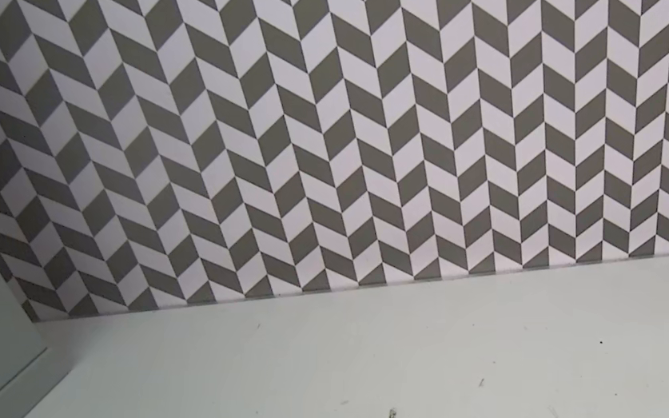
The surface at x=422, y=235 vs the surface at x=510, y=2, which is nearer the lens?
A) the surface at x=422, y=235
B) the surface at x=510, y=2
B
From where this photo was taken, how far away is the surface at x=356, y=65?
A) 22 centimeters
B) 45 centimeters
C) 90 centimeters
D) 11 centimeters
B
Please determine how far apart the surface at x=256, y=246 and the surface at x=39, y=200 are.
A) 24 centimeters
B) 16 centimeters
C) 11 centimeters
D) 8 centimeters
B
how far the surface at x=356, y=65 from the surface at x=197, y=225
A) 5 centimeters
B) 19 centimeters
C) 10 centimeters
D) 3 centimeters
B
